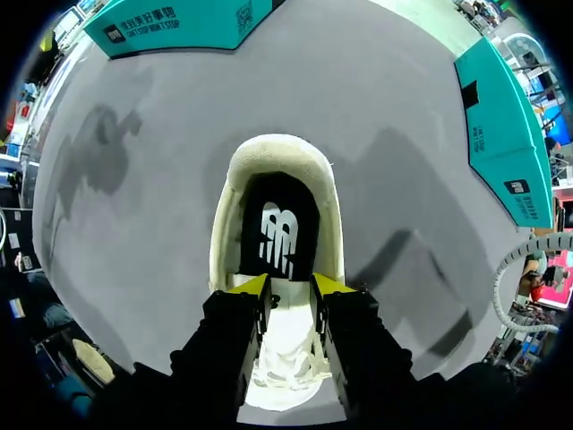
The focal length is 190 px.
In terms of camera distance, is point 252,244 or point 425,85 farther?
point 425,85

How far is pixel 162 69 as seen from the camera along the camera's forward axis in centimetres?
18.1

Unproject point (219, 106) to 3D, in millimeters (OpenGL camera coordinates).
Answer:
(-81, 114, -185)

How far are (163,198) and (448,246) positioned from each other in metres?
0.375

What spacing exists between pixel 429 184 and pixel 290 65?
233mm

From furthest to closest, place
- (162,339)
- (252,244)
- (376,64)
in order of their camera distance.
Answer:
(376,64) → (162,339) → (252,244)

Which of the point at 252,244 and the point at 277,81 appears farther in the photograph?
the point at 277,81

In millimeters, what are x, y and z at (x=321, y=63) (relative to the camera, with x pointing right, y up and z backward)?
(41, 186, -194)

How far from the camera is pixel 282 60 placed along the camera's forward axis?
0.627 feet

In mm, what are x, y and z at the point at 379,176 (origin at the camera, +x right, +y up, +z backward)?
(98, 32, -193)

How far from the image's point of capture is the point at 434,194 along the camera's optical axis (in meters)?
0.197

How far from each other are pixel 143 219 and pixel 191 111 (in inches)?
5.51

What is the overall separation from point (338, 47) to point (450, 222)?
0.297 metres

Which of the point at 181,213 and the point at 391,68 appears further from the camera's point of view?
the point at 391,68

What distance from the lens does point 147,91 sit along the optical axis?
17.9cm

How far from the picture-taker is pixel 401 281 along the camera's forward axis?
19.0 centimetres

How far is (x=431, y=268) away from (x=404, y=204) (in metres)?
0.104

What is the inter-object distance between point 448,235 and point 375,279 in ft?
0.436

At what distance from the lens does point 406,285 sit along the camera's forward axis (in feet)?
0.626

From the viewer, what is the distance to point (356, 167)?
0.628 feet

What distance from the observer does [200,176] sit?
0.182 metres

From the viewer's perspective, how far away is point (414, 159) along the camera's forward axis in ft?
0.646

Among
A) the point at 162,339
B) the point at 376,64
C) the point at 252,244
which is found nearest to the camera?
the point at 252,244
